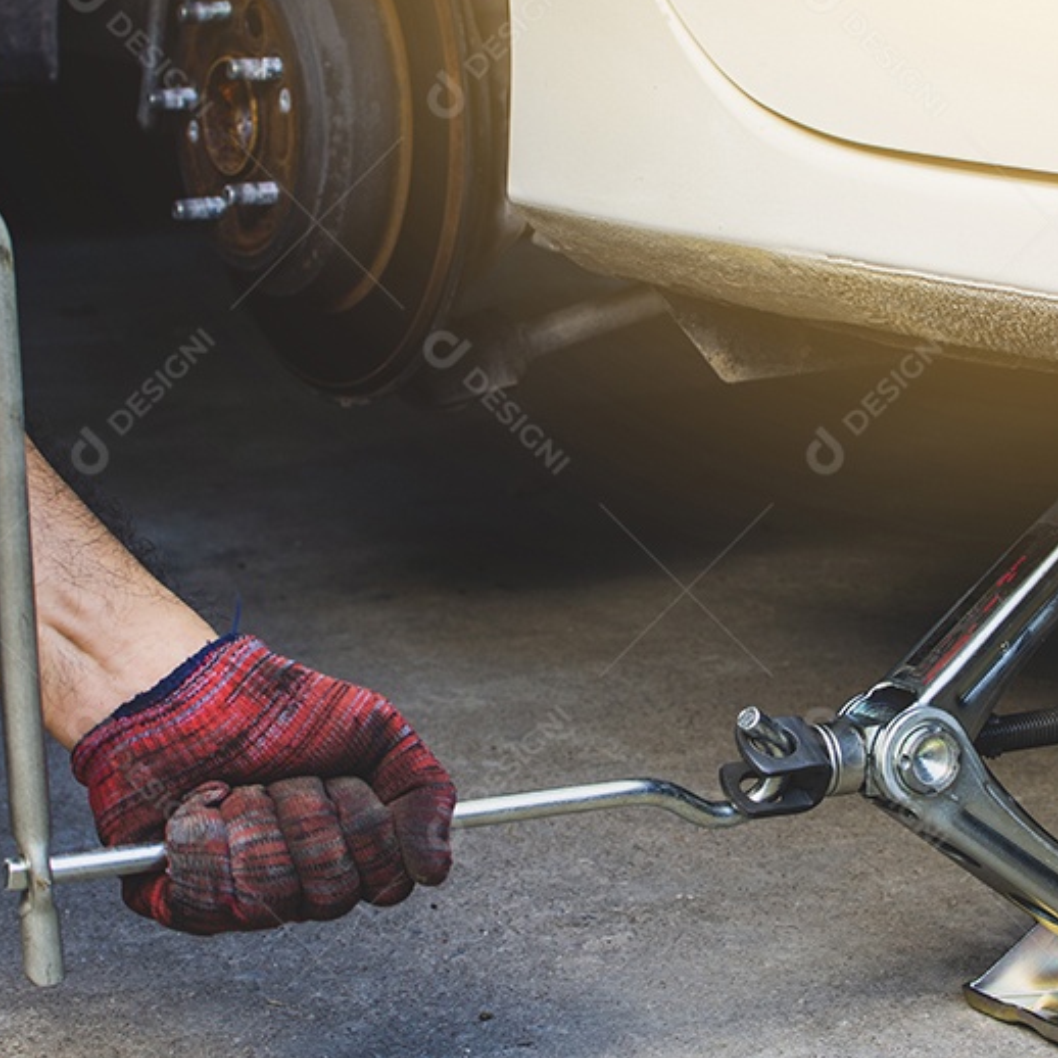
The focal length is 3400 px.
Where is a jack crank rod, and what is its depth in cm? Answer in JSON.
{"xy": [462, 820], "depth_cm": 111.5}
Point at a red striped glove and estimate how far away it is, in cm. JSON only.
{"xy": [268, 795], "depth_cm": 111.0}
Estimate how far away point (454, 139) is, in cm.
140.2
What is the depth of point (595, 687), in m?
1.545
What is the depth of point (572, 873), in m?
1.337
